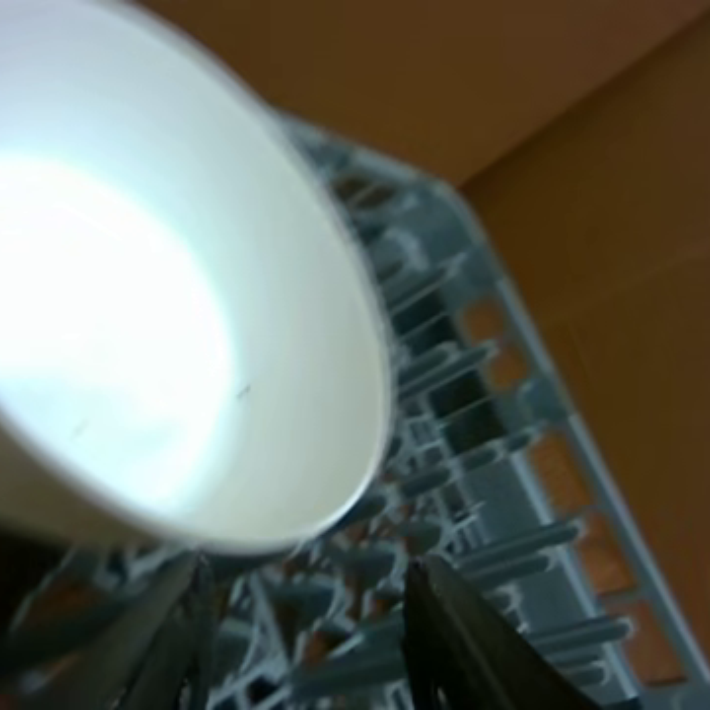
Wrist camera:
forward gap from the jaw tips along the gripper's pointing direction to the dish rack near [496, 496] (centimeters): 25.6
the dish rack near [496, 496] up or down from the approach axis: down
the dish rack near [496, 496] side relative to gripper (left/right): right
